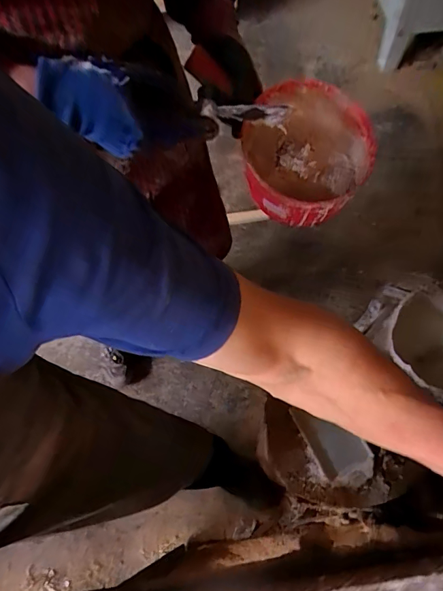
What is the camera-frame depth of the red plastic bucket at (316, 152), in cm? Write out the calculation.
Edge pixels: (308, 78), (308, 227)
Actual size across the line of sight: about 21.1 cm
Apparent size = 227 - 78 = 149 px
Focal length: about 410 px
Distance = focal length * actual size / apparent size = 410 * 21.1 / 149 = 58.1 cm
